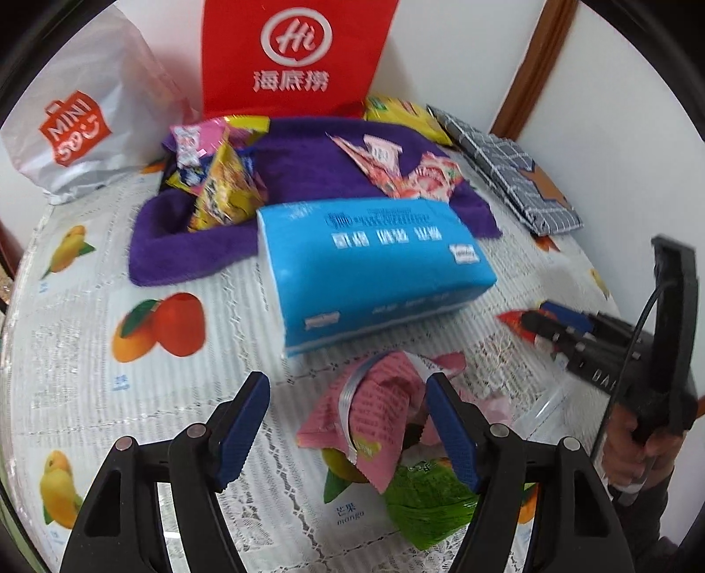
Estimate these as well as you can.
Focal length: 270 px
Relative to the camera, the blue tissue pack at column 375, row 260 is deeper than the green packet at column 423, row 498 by 1.7 inches.
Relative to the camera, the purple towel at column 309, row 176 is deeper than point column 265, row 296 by 3.2 inches.
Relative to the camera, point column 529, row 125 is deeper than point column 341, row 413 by 13.3 inches.
